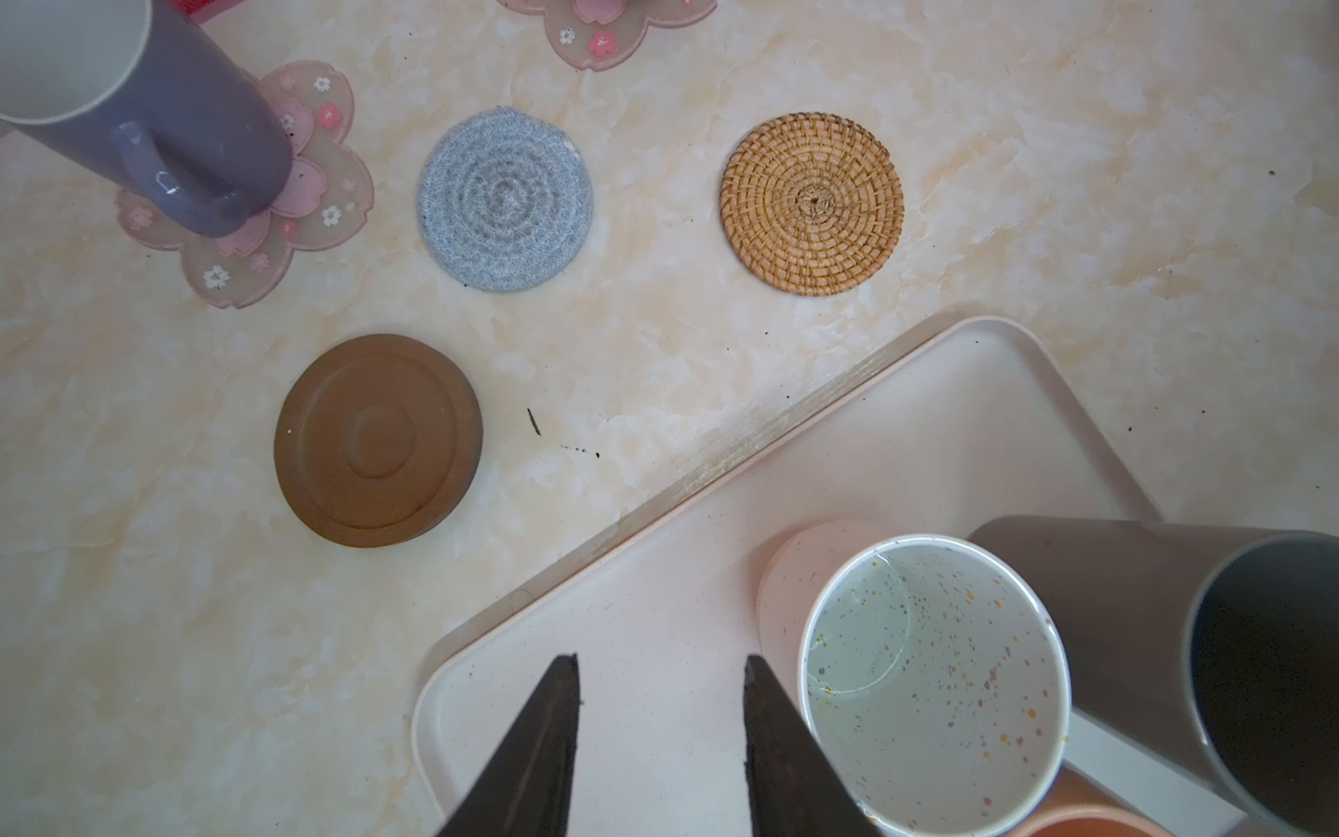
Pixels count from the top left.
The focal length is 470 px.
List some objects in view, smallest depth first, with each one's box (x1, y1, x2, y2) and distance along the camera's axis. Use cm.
speckled white cup: [757, 521, 1071, 837], 21.3 cm
white tray: [411, 317, 1234, 837], 25.8 cm
brown wooden coaster: [274, 334, 483, 548], 25.8 cm
woven rattan coaster: [720, 113, 904, 296], 27.7 cm
gray felt coaster: [418, 107, 592, 291], 27.8 cm
pink flower coaster: [115, 61, 374, 308], 28.6 cm

